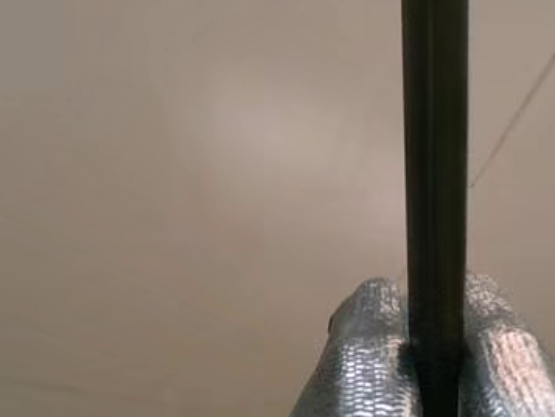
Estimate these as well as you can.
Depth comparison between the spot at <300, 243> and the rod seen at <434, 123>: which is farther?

the spot at <300, 243>

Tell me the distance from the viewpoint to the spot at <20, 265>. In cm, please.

24.1 cm

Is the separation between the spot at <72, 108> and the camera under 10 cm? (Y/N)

N

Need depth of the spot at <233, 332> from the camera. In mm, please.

270 mm

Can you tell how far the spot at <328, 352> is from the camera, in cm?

7.4 cm

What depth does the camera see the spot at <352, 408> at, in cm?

6.2 cm

